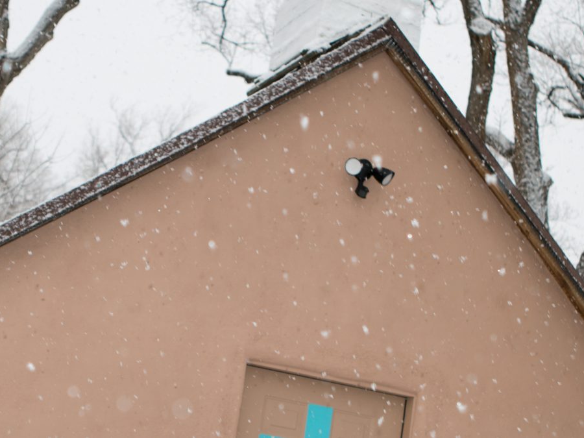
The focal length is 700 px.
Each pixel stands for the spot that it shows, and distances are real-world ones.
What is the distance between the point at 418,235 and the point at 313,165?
1183mm

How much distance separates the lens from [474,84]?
40.3 feet

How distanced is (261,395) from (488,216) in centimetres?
275

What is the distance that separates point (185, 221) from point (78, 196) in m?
0.91

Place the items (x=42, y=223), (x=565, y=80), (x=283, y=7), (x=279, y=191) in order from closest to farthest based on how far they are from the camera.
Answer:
1. (x=42, y=223)
2. (x=279, y=191)
3. (x=283, y=7)
4. (x=565, y=80)

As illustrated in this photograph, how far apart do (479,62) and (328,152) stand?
724 centimetres

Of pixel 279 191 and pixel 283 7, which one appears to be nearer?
pixel 279 191

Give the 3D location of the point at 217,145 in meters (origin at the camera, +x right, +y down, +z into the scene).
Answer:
(-0.63, -0.62, 5.83)

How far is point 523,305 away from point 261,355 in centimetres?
263

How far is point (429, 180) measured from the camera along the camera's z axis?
21.4 ft

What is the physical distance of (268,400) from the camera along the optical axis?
230 inches

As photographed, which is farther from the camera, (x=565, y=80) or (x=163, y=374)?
(x=565, y=80)

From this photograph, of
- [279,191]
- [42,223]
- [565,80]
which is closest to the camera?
[42,223]

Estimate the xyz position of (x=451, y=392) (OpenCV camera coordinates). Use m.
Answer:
(1.41, 1.54, 6.19)

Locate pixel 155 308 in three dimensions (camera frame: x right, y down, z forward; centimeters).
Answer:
(-107, 70, 547)

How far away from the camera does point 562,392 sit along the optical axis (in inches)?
258

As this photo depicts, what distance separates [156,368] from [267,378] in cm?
98

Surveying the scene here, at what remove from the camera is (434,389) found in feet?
20.2

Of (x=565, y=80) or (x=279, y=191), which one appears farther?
(x=565, y=80)

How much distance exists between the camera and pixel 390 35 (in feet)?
21.1

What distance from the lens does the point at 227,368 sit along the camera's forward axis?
5.57 metres

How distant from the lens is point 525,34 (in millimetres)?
12524

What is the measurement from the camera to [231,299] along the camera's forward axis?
5.69 meters
